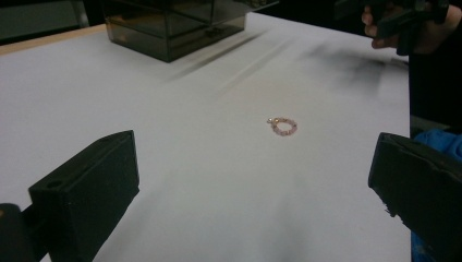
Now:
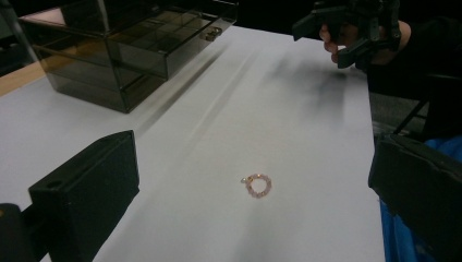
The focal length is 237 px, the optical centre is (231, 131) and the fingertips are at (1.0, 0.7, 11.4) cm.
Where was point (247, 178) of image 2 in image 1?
[273, 118]
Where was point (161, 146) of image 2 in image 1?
[195, 88]
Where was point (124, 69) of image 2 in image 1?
[174, 16]
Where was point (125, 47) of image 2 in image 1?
out of view
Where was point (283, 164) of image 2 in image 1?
[311, 115]
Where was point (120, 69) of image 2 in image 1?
[170, 17]
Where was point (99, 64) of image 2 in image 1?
[153, 13]
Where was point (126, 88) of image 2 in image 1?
[173, 39]
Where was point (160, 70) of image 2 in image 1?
[206, 17]
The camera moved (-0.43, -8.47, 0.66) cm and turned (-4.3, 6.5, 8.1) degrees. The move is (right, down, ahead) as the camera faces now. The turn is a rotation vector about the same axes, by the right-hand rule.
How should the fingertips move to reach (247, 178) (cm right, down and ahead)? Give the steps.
Same point in image 1: (273, 118)
Lens distortion: small
Without the rotation = (273, 118) rotated by (4.3, -6.5, -8.1) degrees = (243, 96)
Disparity in y = 96 - 178 = -82 px
Pixels from centre = 96 - 131 = -35 px
Depth = (focal length * move down - pixels from centre * move ahead) / disparity = (237 * (-8.47) - (-35) * 0.66) / (-82) = (-2007.39 - (-23.1)) / (-82) = -1984.29 / (-82) = 24.2 cm
Right of the camera = (x - centre x) * depth / focal length = (247 - 231) * 24.2 / 237 = 1.6 cm
Down from the camera = (y - centre y) * depth / focal length = (178 - 131) * 24.2 / 237 = 4.8 cm
Offset = (right, down, depth) - fingertips = (1.6, 4.8, 24.2) - (1.0, 0.7, 11.4) = (0.6, 4.1, 12.8) cm
Would the fingertips close on that exact spot? no
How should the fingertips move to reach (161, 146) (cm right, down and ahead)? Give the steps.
Same point in image 1: (195, 88)
Lens distortion: small
Without the rotation = (195, 88) rotated by (4.3, -6.5, -8.1) degrees = (159, 76)
Disparity in y = 76 - 146 = -70 px
Pixels from centre = 76 - 131 = -55 px
Depth = (focal length * move down - pixels from centre * move ahead) / disparity = (237 * (-8.47) - (-55) * 0.66) / (-70) = (-2007.39 - (-36.3)) / (-70) = -1971.09 / (-70) = 28.2 cm
Right of the camera = (x - centre x) * depth / focal length = (161 - 231) * 28.2 / 237 = -8.3 cm
Down from the camera = (y - centre y) * depth / focal length = (146 - 131) * 28.2 / 237 = 1.8 cm
Offset = (right, down, depth) - fingertips = (-8.3, 1.8, 28.2) - (1.0, 0.7, 11.4) = (-9.3, 1.1, 16.8) cm
Would the fingertips close on that exact spot? no
